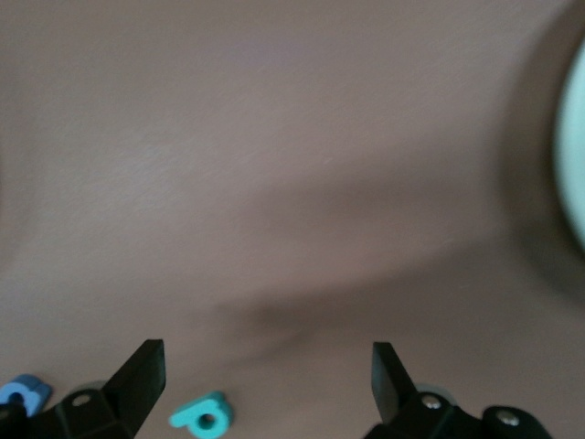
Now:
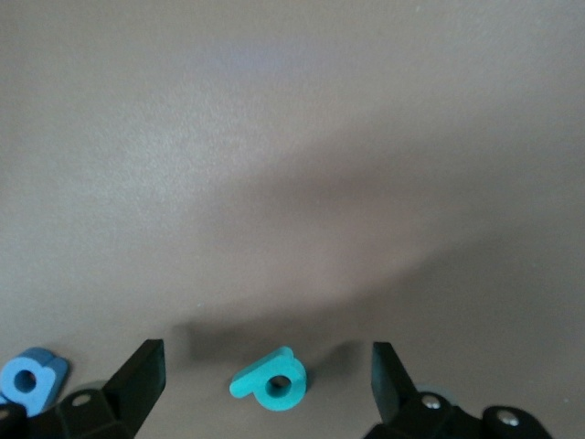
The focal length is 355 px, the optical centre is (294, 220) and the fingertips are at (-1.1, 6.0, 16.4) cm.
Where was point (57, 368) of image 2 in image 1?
[41, 392]
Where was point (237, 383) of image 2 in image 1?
[175, 416]
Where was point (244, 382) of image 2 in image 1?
[181, 416]
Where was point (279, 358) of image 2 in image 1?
[208, 401]
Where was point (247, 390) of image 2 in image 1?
[183, 422]
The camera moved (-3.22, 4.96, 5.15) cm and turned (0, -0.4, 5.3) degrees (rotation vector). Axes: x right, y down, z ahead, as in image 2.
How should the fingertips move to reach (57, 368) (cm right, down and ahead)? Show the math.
Match in image 1: (41, 392)
Lens distortion: small
With the camera's turn undone = (41, 392) rotated by (0, 0.4, -5.3) degrees = (62, 414)
Shift in y = 414 - 368 = 46 px
Pixels from centre = 414 - 220 = 194 px
Depth = (focal length × move down - pixels from centre × move ahead) / shift = (355 × 4.96 - 194 × 5.15) / 46 = (1760.8 - 999.1) / 46 = 761.7 / 46 = 16.6 cm
Right of the camera ≈ -11.3 cm
Down from the camera ≈ 6.9 cm
From the fingertips = (right, down, depth) - fingertips = (-11.3, 6.9, 16.6) - (-1.1, 6.0, 16.4) = (-10.2, 0.9, 0.2) cm
If I closed now, would that point be between the fingertips? no
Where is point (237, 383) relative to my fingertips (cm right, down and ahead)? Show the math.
Match in image 1: (175, 416)
Lens distortion: small
With the camera's turn undone = (175, 416) rotated by (0, 0.4, -5.3) degrees = (196, 426)
Shift in y = 426 - 383 = 43 px
Pixels from centre = 426 - 220 = 206 px
Depth = (focal length × move down - pixels from centre × move ahead) / shift = (355 × 4.96 - 206 × 5.15) / 43 = (1760.8 - 1060.9) / 43 = 699.9 / 43 = 16.3 cm
Right of the camera = (x - centre x) × depth / focal length = (237 - 294) × 16.3 / 355 = -2.6 cm
Down from the camera = (y - centre y) × depth / focal length = (383 - 220) × 16.3 / 355 = 7.5 cm
From the fingertips = (right, down, depth) - fingertips = (-2.6, 7.5, 16.3) - (-1.1, 6.0, 16.4) = (-1.5, 1.5, -0.1) cm
If I closed now, would that point be between the fingertips? maybe
